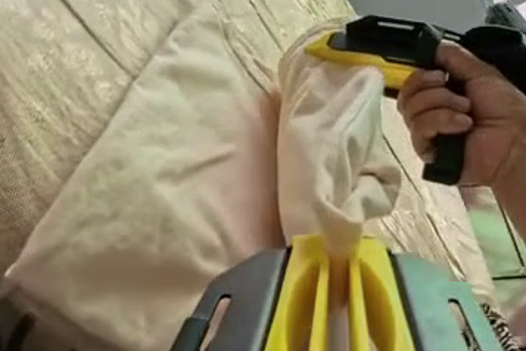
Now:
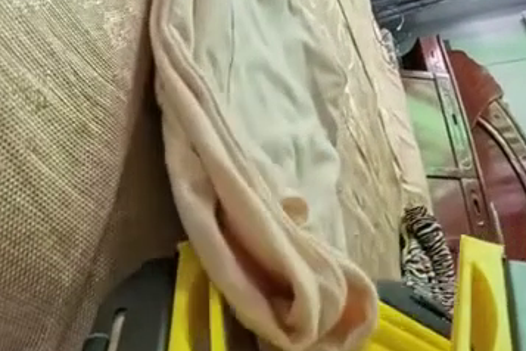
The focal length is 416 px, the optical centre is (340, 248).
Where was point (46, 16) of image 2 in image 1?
[51, 74]
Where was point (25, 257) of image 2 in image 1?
[10, 200]
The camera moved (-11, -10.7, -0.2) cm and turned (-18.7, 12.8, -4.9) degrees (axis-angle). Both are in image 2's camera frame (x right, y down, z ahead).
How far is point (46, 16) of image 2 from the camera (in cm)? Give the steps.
Match in image 1: (51, 74)
Lens distortion: too large to triangulate
Depth by eye ~ 14.2 cm
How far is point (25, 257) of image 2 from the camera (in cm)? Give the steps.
Match in image 1: (10, 200)
Lens distortion: too large to triangulate
Depth by eye ~ 13.9 cm
